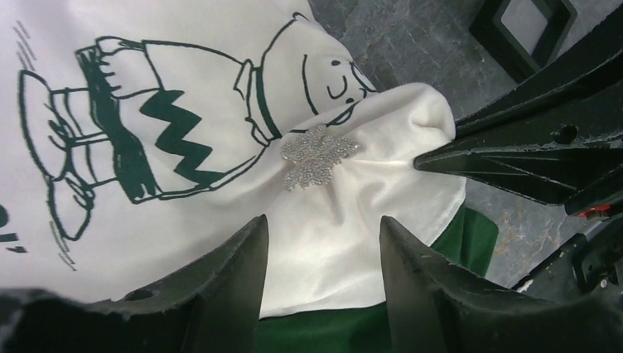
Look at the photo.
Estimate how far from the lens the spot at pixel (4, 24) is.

approx. 169 mm

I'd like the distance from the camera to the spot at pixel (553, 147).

approx. 143 mm

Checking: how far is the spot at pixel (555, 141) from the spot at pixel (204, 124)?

approx. 161 mm

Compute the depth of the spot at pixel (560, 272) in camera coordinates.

approx. 327 mm

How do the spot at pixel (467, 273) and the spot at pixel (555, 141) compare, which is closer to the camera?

the spot at pixel (467, 273)

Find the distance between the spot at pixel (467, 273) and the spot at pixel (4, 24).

approx. 217 mm

